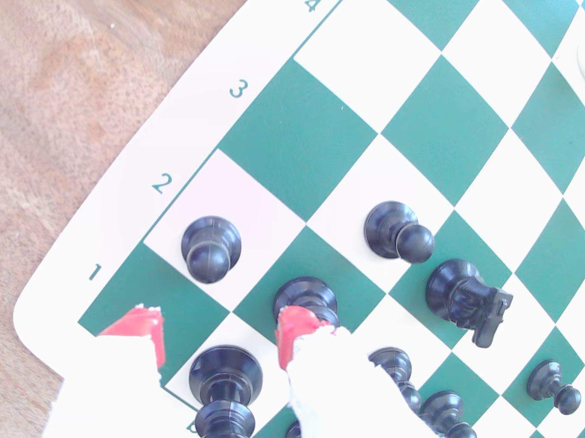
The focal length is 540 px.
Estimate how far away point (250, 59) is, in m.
0.16
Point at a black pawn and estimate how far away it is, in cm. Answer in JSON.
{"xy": [211, 250], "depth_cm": 14.2}
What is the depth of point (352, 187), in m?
0.17
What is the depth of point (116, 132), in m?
0.17
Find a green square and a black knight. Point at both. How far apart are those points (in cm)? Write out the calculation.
Green square: at (296, 139), depth ≈ 16.4 cm
Black knight: at (465, 300), depth ≈ 15.1 cm
Difference in the image plane ≈ 7.4 cm
Depth difference = 16.4 − 15.1 = 1.3 cm
Distance = √(difference in the image plane² + depth difference²) = √(7.4² + 1.3²) = 7.5 cm
